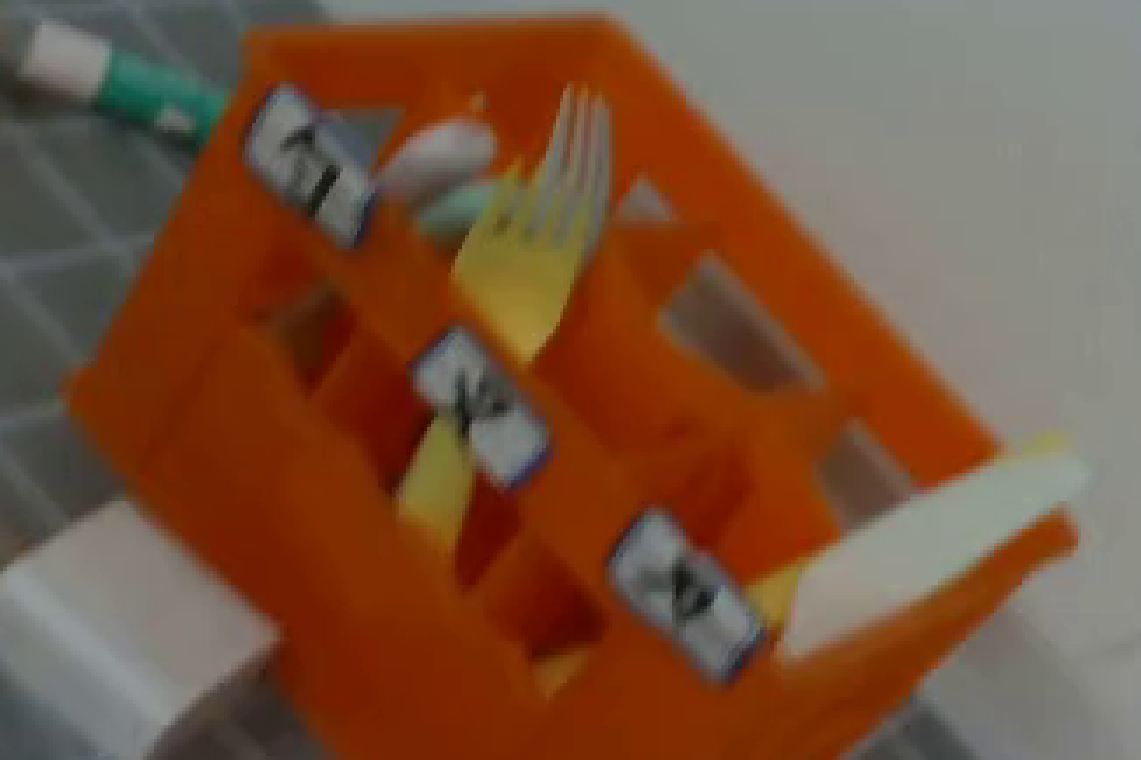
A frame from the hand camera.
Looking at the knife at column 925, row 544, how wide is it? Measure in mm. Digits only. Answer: 20
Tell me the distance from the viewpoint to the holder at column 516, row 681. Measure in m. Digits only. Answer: 0.464
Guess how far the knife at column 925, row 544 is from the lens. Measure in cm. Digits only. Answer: 45.0
